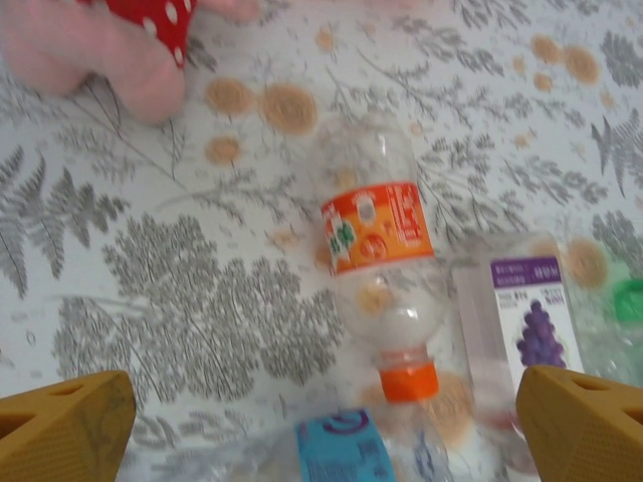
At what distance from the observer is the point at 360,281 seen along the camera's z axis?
20.6cm

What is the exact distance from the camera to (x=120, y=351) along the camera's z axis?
0.683 ft

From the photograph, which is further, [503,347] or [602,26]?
[602,26]

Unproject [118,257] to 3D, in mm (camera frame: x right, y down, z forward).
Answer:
(-110, 9, 218)

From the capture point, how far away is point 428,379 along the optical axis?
20.8cm

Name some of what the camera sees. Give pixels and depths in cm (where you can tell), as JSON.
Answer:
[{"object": "pink plush", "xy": [111, 60], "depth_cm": 19.4}, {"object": "clear orange-label bottle", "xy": [377, 231]}]

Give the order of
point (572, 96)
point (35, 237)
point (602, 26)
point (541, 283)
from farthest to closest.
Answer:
point (602, 26)
point (572, 96)
point (541, 283)
point (35, 237)

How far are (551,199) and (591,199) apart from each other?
0.044 metres

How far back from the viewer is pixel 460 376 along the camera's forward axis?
0.260 meters

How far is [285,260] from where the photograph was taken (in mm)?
245

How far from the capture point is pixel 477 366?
0.804 ft

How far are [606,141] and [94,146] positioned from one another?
0.411 metres

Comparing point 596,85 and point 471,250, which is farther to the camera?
point 596,85

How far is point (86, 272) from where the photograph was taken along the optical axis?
0.212m

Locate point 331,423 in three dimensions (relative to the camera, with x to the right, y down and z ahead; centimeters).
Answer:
(0.7, 8.9, 19.1)

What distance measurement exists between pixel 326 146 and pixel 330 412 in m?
0.158

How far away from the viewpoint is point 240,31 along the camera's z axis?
27.3cm

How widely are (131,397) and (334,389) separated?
15.9cm
